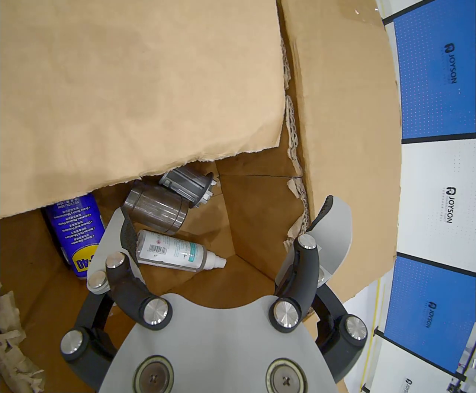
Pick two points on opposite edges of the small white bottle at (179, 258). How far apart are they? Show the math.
Actual size ~ 3.8 cm
Opposite edges: (178, 269), (183, 240)
Apparent size = sqrt((183 - 178)**2 + (269 - 240)**2) = 29 px
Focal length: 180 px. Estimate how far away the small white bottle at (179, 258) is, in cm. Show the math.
Distance = focal length * actual size / apparent size = 180 * 3.8 / 29 = 23.6 cm
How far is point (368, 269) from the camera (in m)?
0.19
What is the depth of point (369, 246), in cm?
18.2
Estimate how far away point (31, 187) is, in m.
0.08
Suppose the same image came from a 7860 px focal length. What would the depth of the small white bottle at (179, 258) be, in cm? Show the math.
Distance = focal length * actual size / apparent size = 7860 * 3.8 / 29 = 1029.9 cm
